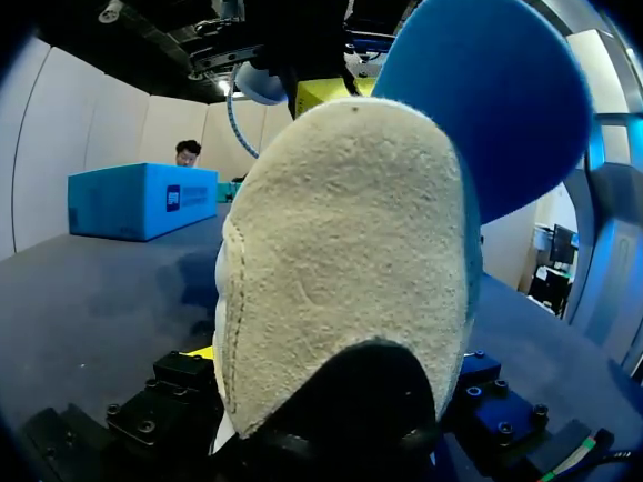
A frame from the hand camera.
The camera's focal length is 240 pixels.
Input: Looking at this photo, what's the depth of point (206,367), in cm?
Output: 6.4
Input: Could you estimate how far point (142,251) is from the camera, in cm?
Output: 28.8
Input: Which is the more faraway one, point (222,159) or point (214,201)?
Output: point (222,159)
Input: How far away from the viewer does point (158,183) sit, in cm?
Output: 35.5
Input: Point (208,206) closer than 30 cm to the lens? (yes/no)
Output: no
